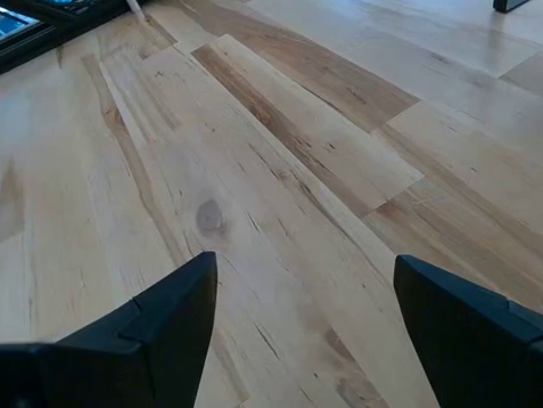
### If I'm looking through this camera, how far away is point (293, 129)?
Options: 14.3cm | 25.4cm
25.4cm

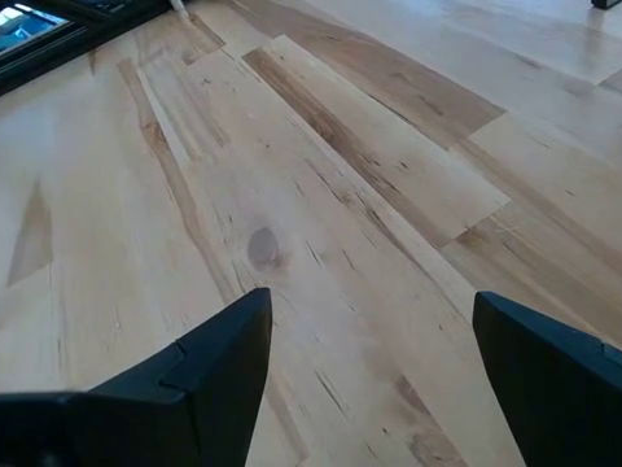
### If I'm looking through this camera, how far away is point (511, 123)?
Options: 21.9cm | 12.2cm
21.9cm

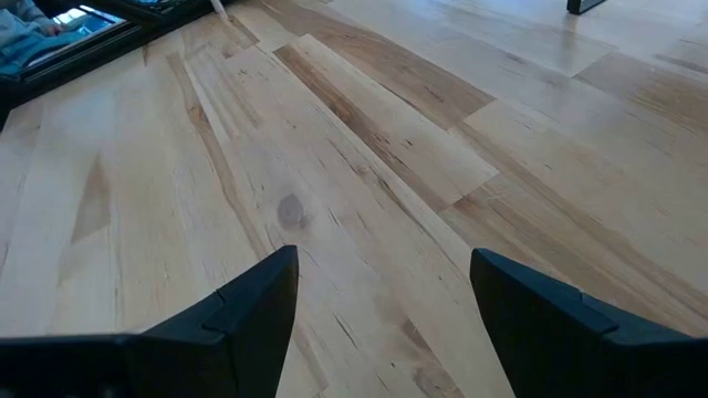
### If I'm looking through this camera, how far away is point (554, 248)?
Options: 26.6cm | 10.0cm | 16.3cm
16.3cm

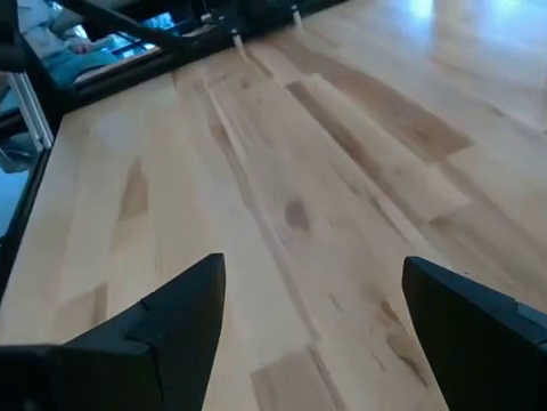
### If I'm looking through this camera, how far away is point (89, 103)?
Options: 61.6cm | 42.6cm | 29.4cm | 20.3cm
61.6cm

